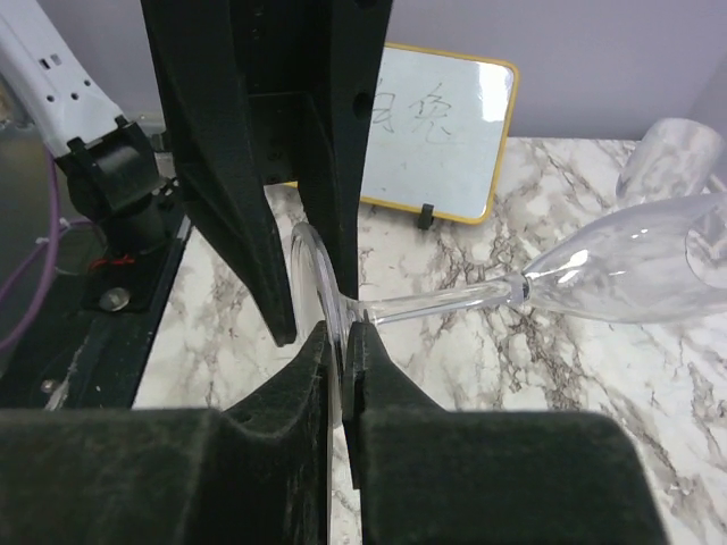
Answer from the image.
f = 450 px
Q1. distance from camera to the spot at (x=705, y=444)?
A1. 39.1 cm.

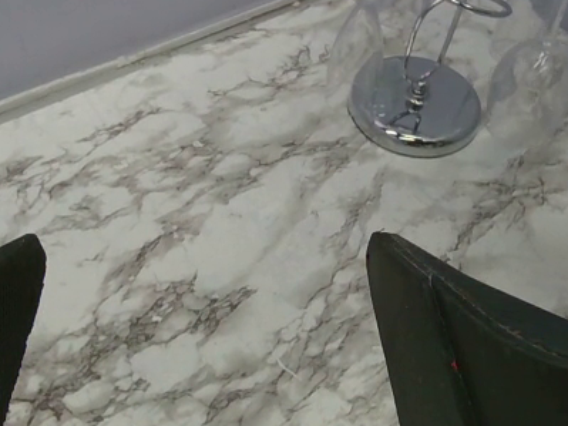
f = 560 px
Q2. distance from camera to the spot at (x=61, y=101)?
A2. 62.9 cm.

